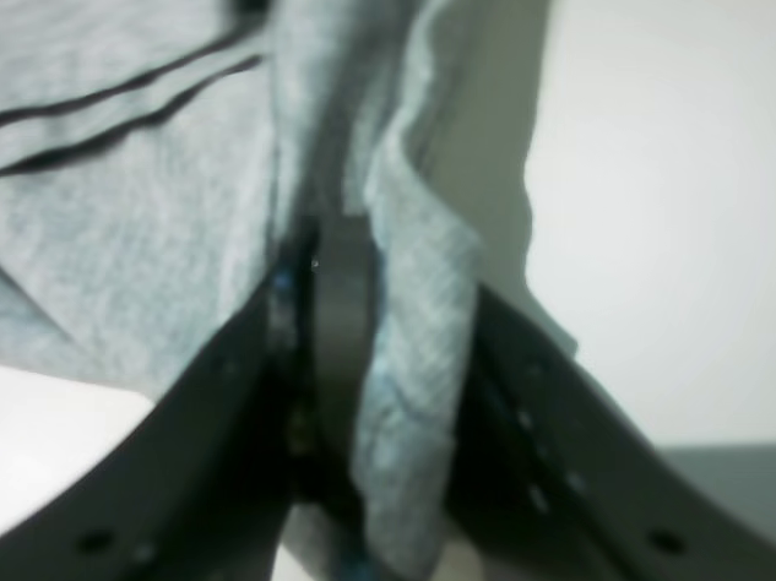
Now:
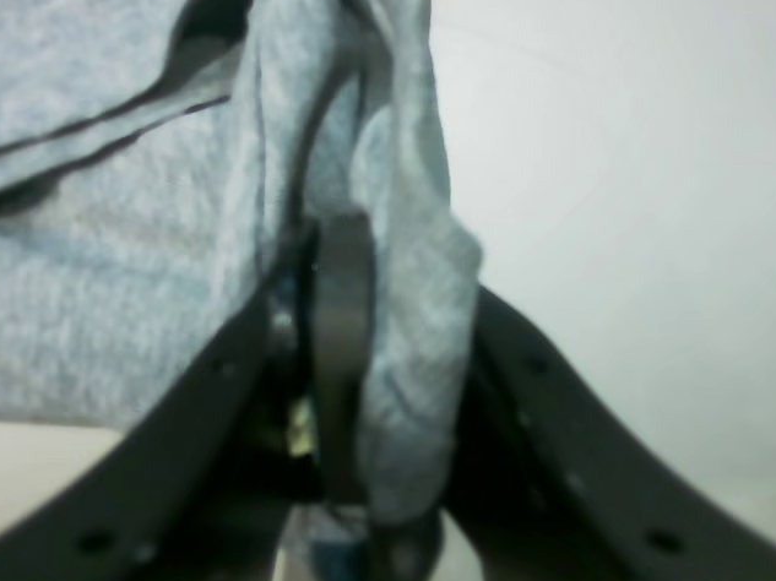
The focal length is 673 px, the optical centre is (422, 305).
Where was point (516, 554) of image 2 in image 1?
on the gripper
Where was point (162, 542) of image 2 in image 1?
on the gripper
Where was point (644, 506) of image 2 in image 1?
on the gripper
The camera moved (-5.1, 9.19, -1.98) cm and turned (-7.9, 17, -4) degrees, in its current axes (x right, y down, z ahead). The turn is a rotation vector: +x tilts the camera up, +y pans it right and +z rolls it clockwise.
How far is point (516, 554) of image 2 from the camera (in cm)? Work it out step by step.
Same point in image 1: it moves with the camera, so can't triangulate
Depth by eye ≈ 8.0 cm
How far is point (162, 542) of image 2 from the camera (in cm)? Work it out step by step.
Same point in image 1: it moves with the camera, so can't triangulate
Depth by eye ≈ 5.8 cm
